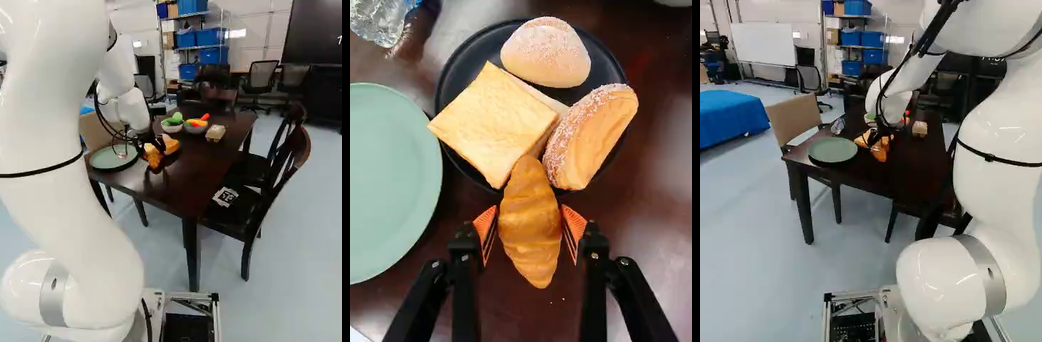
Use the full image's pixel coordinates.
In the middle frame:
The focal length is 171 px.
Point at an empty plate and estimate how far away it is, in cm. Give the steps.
Pixel: (361, 185)
Edges: (368, 83), (368, 279)
Size in the image = 279 - 83 = 196 px
True size: about 25.3 cm
Depth = focal length * true size / size in the image = 171 * 25.3 / 196 = 22.1 cm
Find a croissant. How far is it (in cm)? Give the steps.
Pixel: (530, 235)
Edges: (498, 221), (561, 221)
Size in the image = 561 - 498 = 63 px
True size: about 6.1 cm
Depth = focal length * true size / size in the image = 171 * 6.1 / 63 = 16.6 cm
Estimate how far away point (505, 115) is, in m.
0.197
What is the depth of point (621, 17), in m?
0.260
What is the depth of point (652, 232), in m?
0.213
